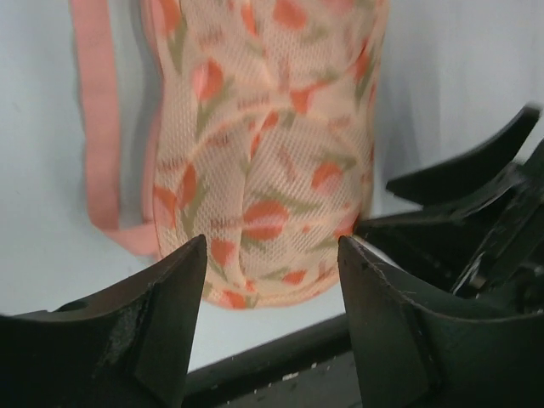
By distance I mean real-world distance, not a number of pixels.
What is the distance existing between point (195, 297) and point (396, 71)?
0.906 feet

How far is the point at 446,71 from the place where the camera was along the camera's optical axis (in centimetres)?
32.5

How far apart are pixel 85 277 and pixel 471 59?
1.315 feet

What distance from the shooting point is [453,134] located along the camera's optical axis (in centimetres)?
33.6

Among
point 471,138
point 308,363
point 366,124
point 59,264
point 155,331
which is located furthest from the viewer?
point 471,138

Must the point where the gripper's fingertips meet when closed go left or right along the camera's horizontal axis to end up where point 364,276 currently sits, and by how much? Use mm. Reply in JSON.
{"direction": "right", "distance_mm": 32}

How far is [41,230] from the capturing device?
22.3cm

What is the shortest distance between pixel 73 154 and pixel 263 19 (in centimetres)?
15.3

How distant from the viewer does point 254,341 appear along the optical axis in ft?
0.94

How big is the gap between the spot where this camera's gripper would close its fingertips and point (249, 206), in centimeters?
7.6

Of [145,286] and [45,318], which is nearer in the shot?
[45,318]

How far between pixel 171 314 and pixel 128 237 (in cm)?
15.9

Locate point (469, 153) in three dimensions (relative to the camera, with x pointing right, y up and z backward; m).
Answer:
(0.157, 0.034, -0.258)

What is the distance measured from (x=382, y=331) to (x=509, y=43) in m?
0.40

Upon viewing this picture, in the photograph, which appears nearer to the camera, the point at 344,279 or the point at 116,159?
the point at 344,279

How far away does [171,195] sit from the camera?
0.729 ft

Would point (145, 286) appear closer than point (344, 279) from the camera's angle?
Yes

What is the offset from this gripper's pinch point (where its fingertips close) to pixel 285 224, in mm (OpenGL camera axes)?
(13, -1, -82)

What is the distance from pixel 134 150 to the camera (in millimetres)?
237

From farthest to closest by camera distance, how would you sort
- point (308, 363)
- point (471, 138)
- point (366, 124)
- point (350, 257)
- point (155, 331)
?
point (471, 138)
point (308, 363)
point (366, 124)
point (350, 257)
point (155, 331)

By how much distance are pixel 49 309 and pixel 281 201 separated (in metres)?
0.18

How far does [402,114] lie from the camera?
1.024 feet

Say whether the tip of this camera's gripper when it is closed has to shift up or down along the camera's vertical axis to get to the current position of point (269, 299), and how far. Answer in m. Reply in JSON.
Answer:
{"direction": "down", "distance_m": 0.063}

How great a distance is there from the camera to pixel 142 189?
0.792 feet

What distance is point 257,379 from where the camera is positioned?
0.29 m

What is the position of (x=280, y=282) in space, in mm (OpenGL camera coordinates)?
(8, -65, -253)

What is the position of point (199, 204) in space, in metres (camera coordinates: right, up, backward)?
(-0.047, -0.004, -0.222)
